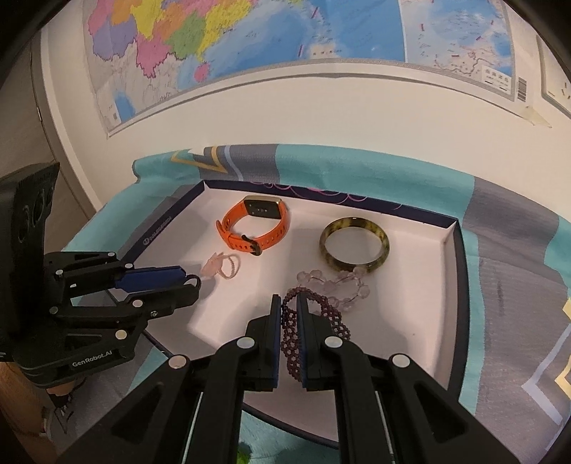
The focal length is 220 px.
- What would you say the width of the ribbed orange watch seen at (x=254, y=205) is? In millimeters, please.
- 68 mm.
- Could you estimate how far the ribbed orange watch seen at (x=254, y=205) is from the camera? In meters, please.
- 0.224 m.
